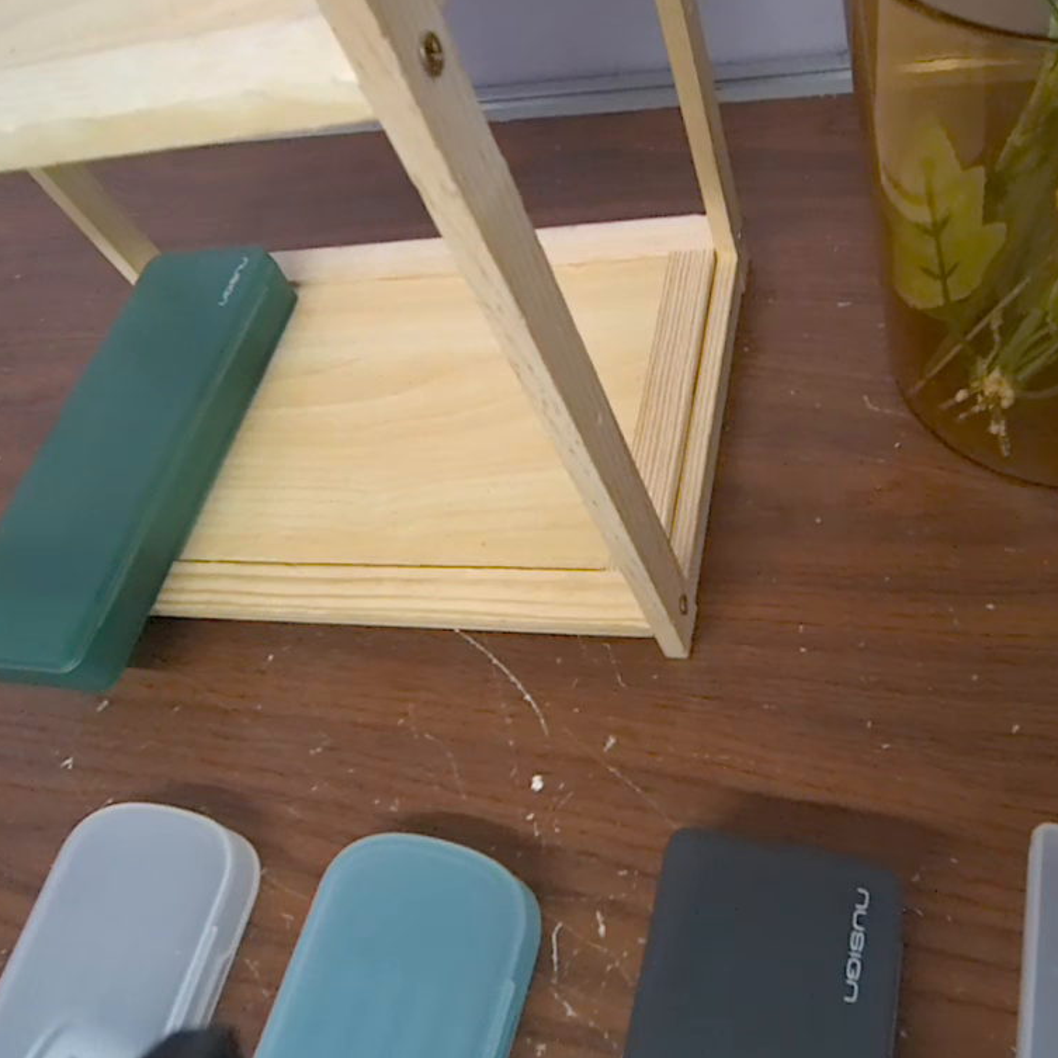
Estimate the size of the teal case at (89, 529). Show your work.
True size ≈ 20.9 cm
Edges: (14, 681), (229, 250)
Apparent size = √((229 - 14)² + (681 - 250)²) = 482 px
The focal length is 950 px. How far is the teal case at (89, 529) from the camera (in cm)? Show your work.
Distance = focal length × true size / apparent size = 950 × 20.9 / 482 = 41.2 cm
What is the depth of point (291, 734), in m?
0.368
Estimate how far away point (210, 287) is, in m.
0.452
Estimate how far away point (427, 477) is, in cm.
38.9
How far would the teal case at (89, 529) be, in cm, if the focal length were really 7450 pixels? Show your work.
Distance = focal length × true size / apparent size = 7450 × 20.9 / 482 = 323.0 cm
